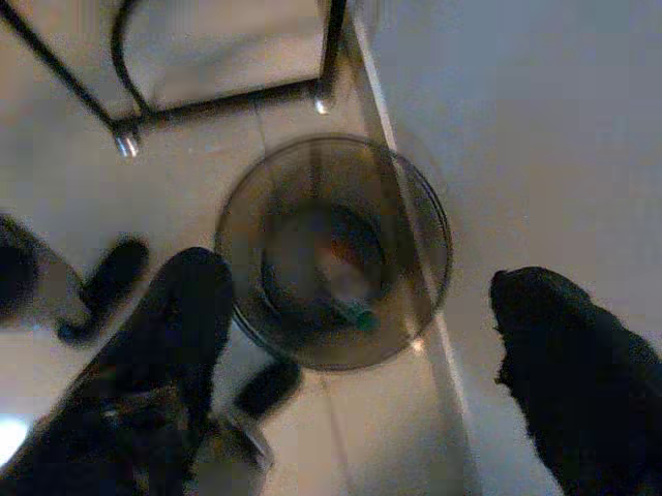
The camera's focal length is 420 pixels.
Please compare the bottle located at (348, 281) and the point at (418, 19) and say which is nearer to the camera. The point at (418, 19)
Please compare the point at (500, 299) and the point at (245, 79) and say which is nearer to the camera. The point at (500, 299)
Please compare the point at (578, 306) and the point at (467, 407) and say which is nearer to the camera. The point at (578, 306)
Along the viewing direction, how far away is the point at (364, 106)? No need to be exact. ~71 cm
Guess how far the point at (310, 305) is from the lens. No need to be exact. ~64 cm
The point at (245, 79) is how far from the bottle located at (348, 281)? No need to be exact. ~37 cm
